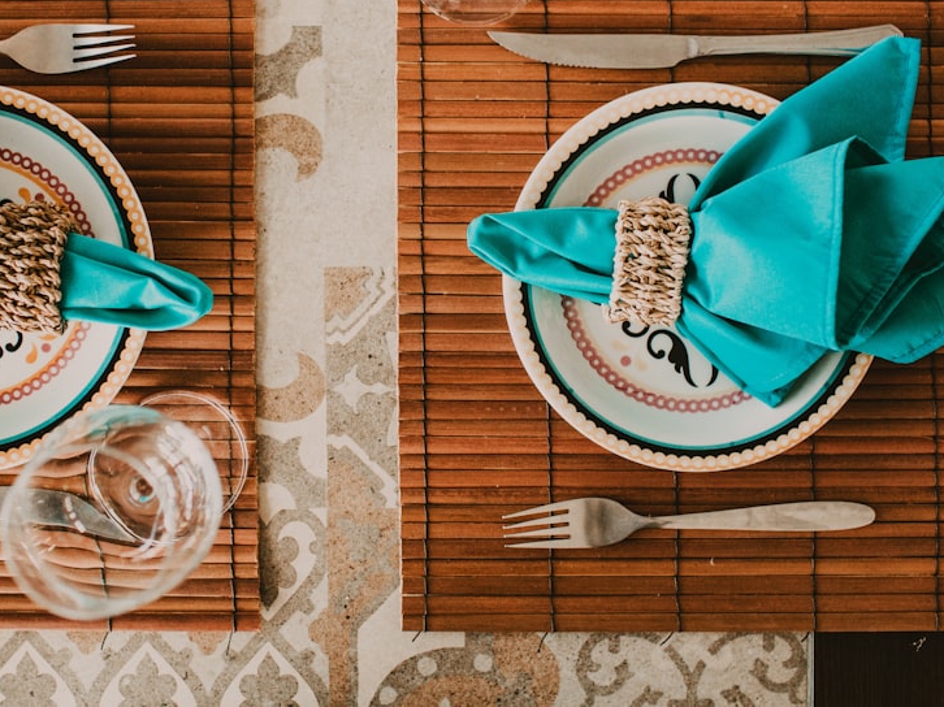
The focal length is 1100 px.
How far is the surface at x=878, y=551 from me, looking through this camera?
Around 25.5 inches.
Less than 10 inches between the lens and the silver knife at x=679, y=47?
Nope.
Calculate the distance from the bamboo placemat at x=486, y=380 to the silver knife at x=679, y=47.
Around 8.9 inches.
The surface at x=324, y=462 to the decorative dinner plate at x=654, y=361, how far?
Around 8.0 inches.
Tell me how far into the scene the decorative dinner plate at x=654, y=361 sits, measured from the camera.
Around 24.9 inches.
